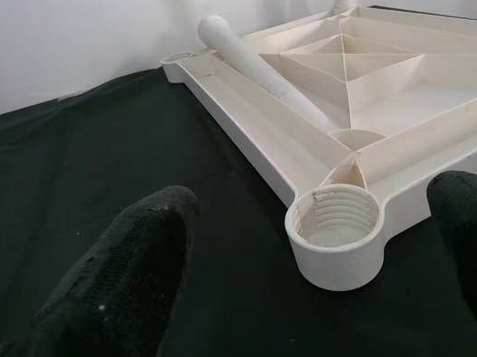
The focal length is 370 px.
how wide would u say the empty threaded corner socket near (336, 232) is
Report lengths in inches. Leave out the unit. 1.8
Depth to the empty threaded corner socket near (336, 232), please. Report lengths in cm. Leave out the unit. 21.1
